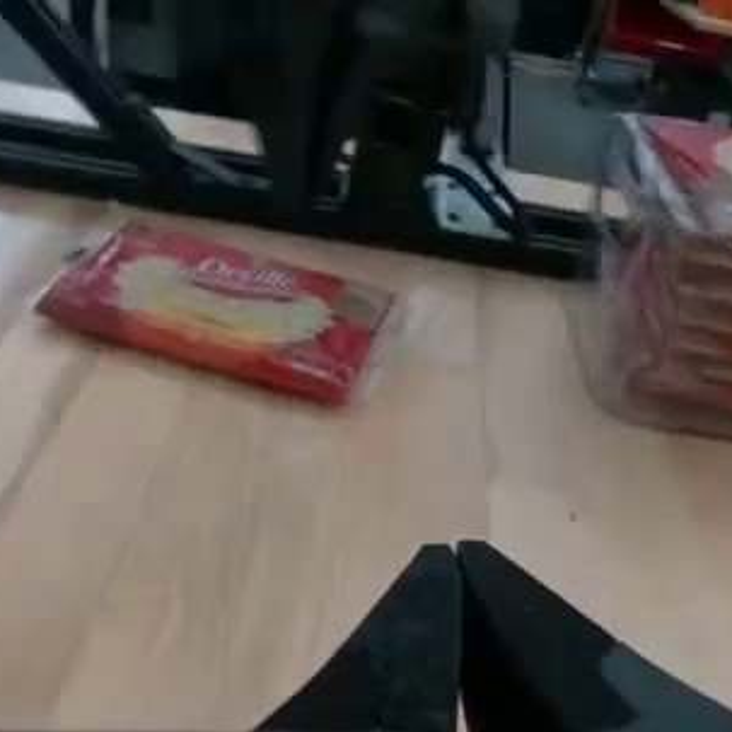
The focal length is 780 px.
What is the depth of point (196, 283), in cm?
40.6
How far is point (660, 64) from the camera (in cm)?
286.3
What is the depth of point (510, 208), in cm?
51.0
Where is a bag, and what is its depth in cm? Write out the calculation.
Location: (221, 308)
Edges: (72, 262), (370, 354)
Span in pixels = √((370 − 72)² + (354 − 262)²) = 312 px
Real span ≈ 16.2 cm
Depth = focal length × real span / span in pixels = 780 × 16.2 / 312 = 40.5 cm
